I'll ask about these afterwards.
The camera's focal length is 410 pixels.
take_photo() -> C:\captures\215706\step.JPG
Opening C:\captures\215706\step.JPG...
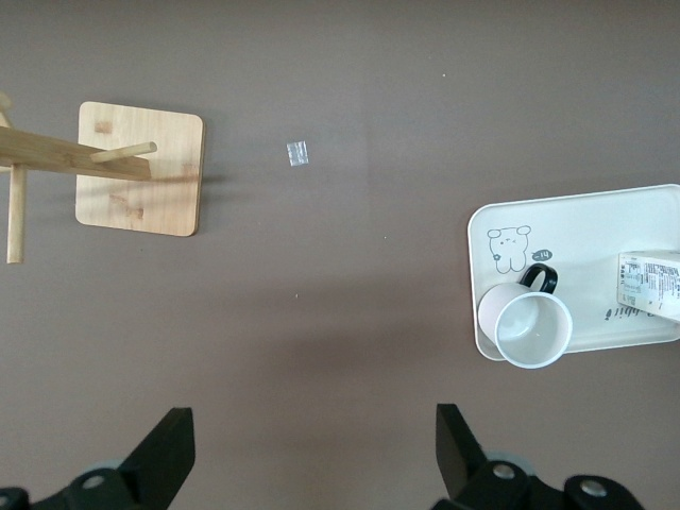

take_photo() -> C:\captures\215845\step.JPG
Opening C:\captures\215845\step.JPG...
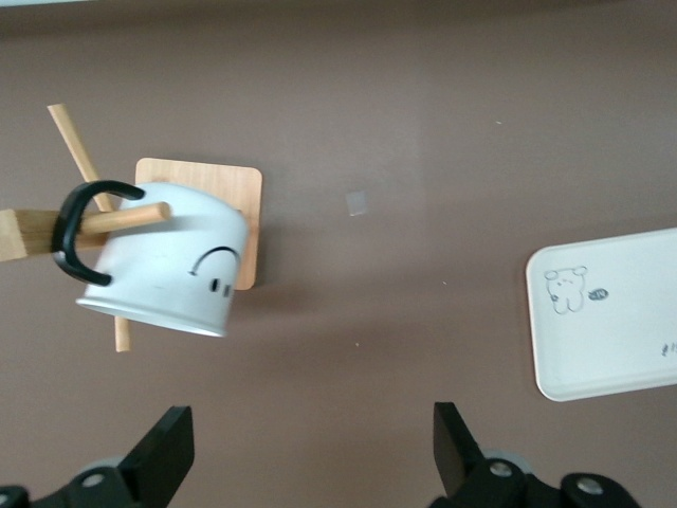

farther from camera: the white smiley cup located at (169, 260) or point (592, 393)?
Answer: point (592, 393)
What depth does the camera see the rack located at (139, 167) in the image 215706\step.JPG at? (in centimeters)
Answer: 51.6
